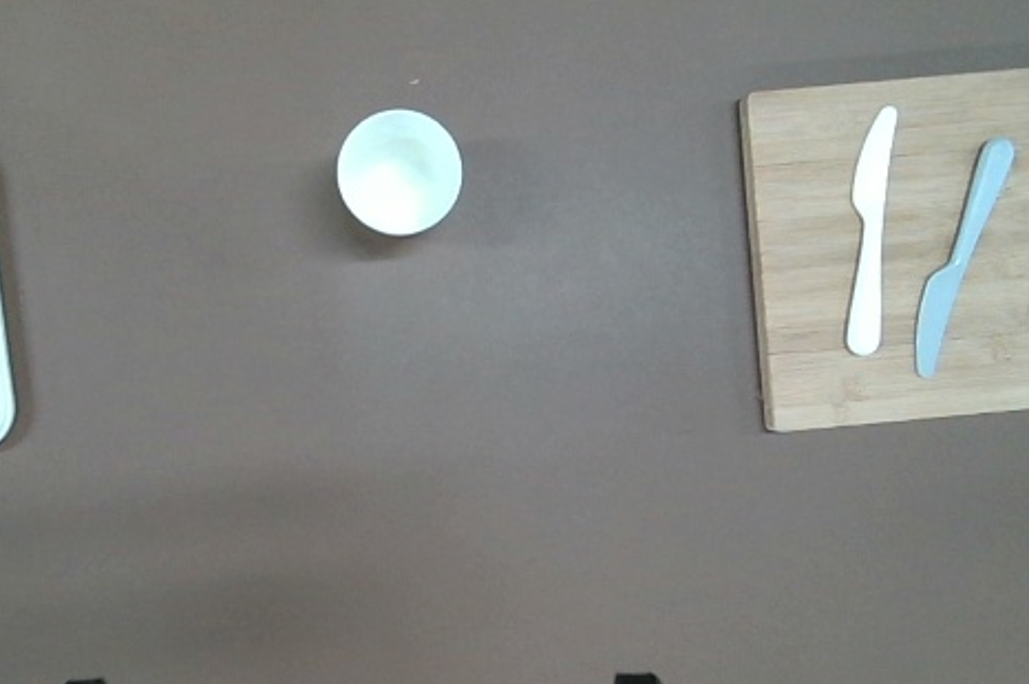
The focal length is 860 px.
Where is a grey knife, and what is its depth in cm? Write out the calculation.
Pixel: (994, 162)
Opposite edges: (916, 364), (1000, 139)
Size in the image = sqrt((1000 - 916)^2 + (364 - 139)^2) = 240 px
Actual size ≈ 16.8 cm
Distance from the camera = focal length * actual size / size in the image = 860 * 16.8 / 240 = 60.2 cm
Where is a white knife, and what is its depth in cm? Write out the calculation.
Pixel: (871, 173)
Opposite edges: (860, 354), (878, 116)
Size in the image = sqrt((878 - 860)^2 + (354 - 116)^2) = 239 px
Actual size ≈ 16.7 cm
Distance from the camera = focal length * actual size / size in the image = 860 * 16.7 / 239 = 60.1 cm
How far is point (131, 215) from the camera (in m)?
0.601
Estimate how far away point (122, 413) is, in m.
0.605
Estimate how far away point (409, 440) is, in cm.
60.9
